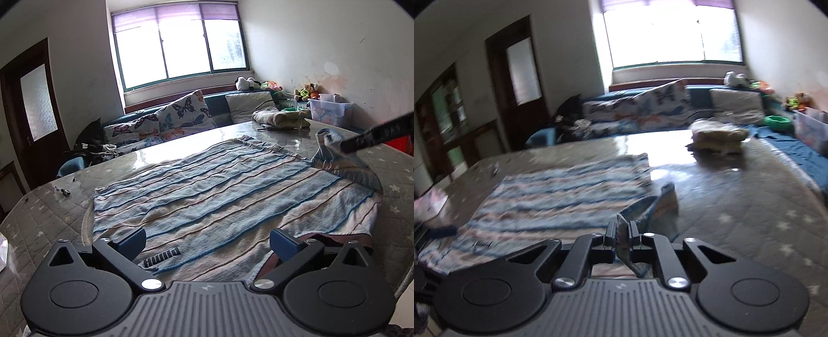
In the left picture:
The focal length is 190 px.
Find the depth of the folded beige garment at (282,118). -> The depth is 560 mm.
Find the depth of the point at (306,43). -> The depth is 1534 mm.
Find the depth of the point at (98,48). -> The depth is 1480 mm.
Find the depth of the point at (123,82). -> The depth is 2321 mm.
